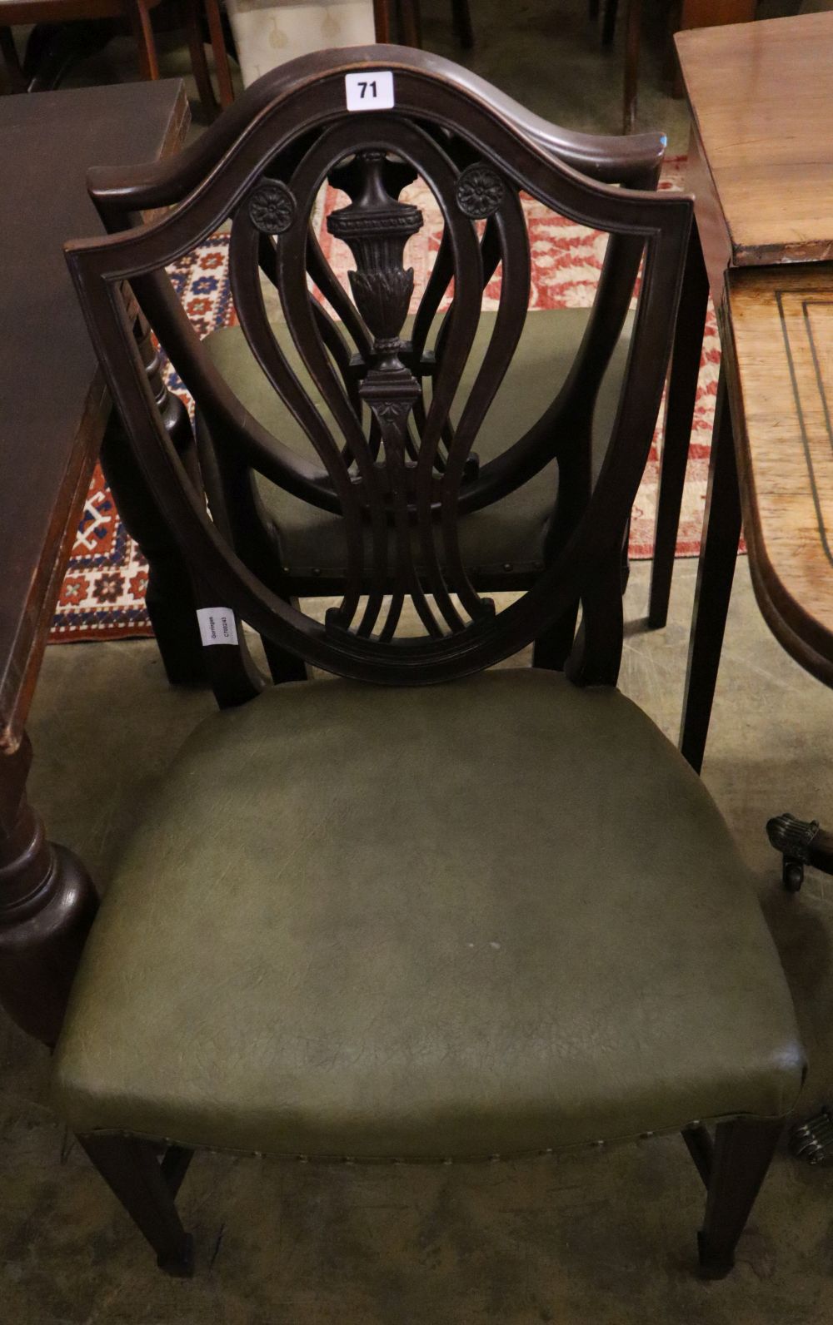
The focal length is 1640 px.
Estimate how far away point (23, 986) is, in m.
1.38
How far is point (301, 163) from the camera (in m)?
1.18
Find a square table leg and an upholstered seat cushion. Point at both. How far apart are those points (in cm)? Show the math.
Square table leg: at (711, 582), depth ~ 169.9 cm
Upholstered seat cushion: at (426, 935), depth ~ 130.6 cm
Offset in the image plane ~ 42.2 cm
Depth offset = 169.9 - 130.6 = 39.3 cm
Total distance = sqrt(offset in the image plane**2 + depth offset**2) = sqrt(42.2**2 + 39.3**2) = 57.7 cm
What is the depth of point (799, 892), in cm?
182.8
